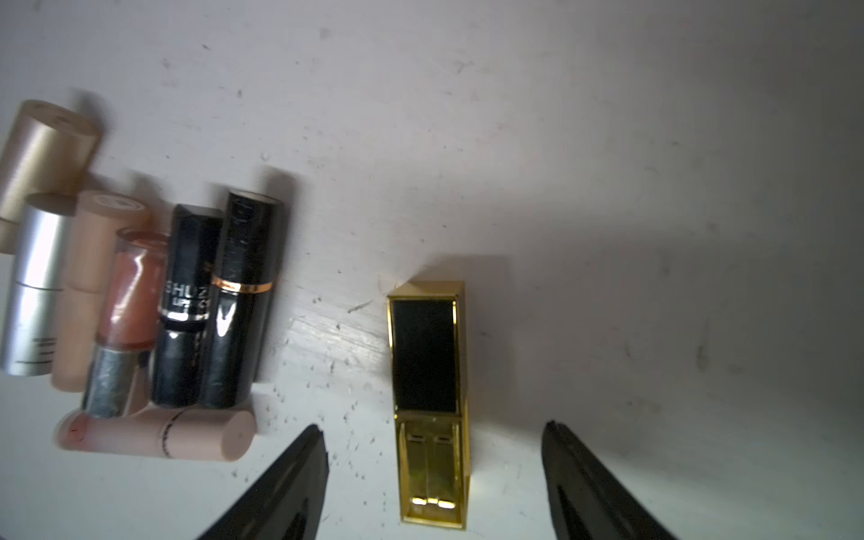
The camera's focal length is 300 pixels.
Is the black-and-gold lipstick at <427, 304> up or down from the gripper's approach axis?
up

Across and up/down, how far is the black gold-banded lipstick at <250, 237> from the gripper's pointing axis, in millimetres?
66 left and 49 up

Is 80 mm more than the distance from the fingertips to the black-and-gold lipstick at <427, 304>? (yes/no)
yes

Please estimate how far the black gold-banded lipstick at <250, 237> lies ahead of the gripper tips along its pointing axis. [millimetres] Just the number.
37

